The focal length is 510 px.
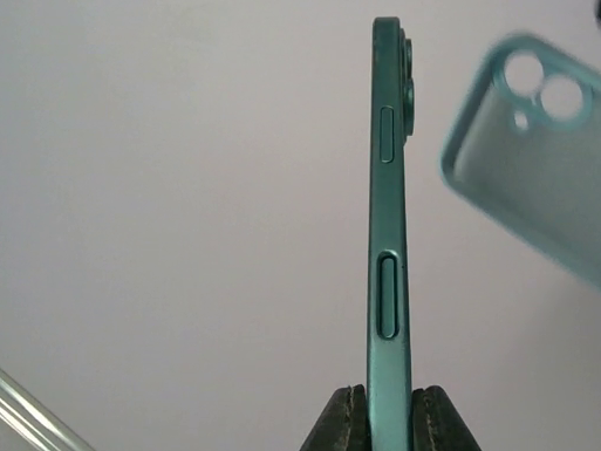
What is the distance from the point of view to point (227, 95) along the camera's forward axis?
20.18 inches

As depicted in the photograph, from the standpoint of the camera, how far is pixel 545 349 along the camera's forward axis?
0.46m

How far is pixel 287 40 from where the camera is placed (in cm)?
48.3

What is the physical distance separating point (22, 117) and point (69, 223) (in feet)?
0.40

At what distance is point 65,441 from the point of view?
0.64m

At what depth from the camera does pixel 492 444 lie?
49.2 centimetres

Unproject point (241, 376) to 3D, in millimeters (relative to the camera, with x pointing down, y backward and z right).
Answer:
(165, -568, -62)

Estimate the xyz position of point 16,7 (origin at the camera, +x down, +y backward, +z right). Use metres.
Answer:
(-0.223, -0.568, -0.286)

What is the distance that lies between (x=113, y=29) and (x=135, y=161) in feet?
0.43

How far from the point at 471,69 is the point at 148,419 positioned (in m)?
0.52

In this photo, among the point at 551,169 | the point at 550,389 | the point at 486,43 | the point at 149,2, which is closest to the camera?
the point at 551,169

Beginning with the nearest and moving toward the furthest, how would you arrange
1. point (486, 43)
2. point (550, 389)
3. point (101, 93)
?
1. point (486, 43)
2. point (550, 389)
3. point (101, 93)

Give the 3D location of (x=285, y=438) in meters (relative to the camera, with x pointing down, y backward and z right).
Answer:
(0.236, -0.567, -0.015)

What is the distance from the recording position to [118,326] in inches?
23.75

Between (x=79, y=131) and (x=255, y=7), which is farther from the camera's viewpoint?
(x=79, y=131)

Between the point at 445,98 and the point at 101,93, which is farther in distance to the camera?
the point at 101,93

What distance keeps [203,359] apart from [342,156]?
0.27 m

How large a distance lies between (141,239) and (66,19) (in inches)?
9.20

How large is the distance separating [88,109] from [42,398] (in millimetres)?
354

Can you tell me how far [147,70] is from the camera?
535mm

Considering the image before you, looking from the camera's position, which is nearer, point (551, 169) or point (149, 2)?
point (551, 169)

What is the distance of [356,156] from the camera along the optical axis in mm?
482

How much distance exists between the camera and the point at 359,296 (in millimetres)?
508
